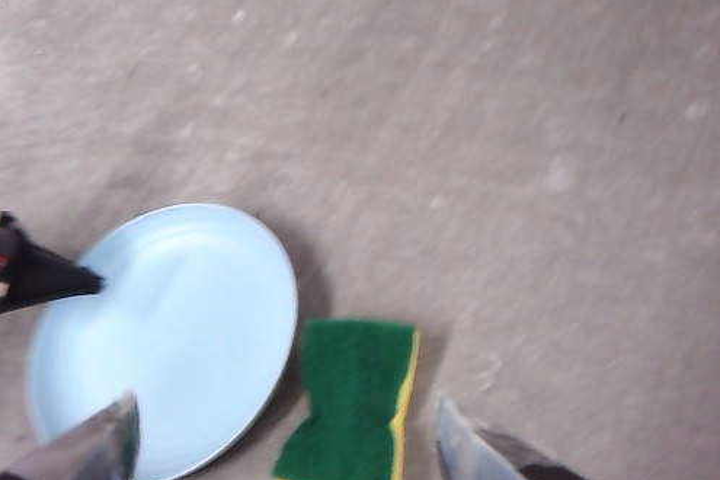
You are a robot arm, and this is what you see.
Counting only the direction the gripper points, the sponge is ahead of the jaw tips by 0.17 metres.
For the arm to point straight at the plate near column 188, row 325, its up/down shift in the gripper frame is 0.12 metres down.
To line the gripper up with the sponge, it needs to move 0.03 metres to the right.
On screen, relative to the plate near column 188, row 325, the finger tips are lower.
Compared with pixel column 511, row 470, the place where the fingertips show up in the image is higher.
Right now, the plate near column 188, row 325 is 0.33 metres from the gripper tips.
